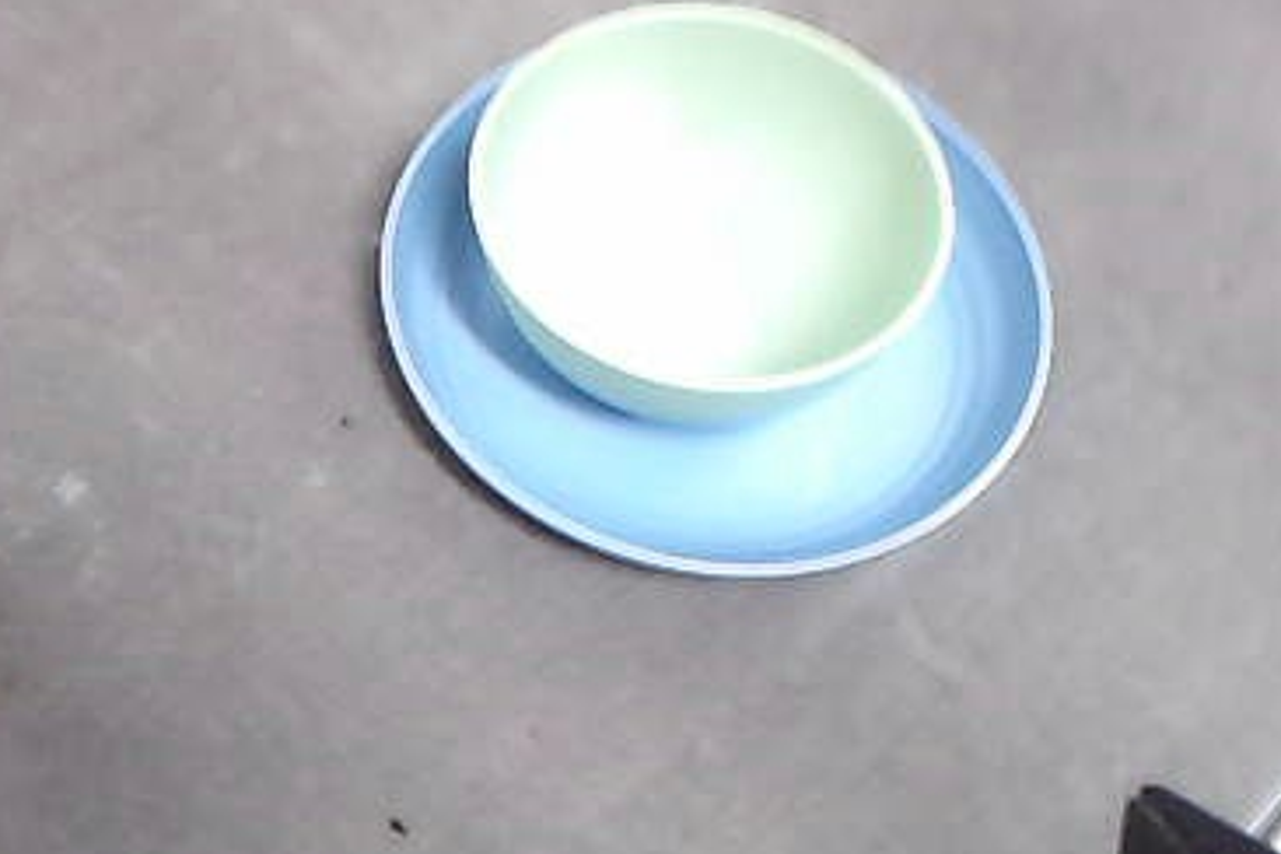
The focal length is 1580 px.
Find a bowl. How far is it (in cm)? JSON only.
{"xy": [712, 215], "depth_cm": 51.2}
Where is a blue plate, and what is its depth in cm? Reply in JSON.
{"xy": [831, 484], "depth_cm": 45.4}
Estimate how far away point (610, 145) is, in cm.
50.5
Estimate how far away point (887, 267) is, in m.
0.469
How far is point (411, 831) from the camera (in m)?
0.404
